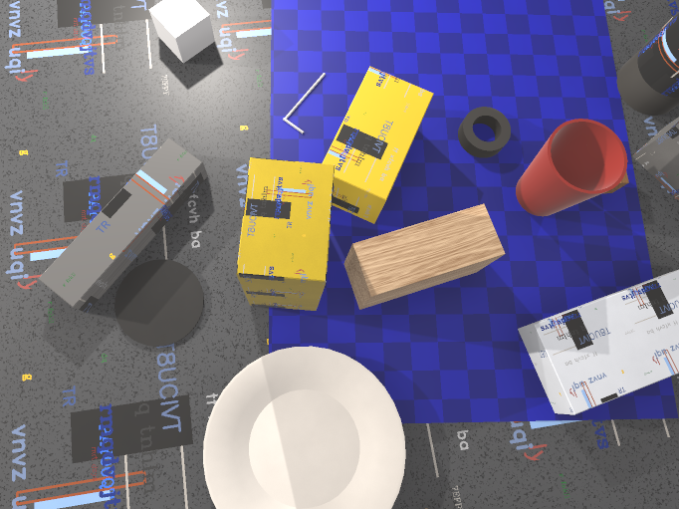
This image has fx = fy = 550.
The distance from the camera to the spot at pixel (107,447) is 50.6 cm.
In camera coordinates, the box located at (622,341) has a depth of 53.5 cm.
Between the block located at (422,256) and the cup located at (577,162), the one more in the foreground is the block.
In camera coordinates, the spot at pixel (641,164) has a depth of 62.8 cm.
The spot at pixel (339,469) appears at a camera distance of 51.6 cm.
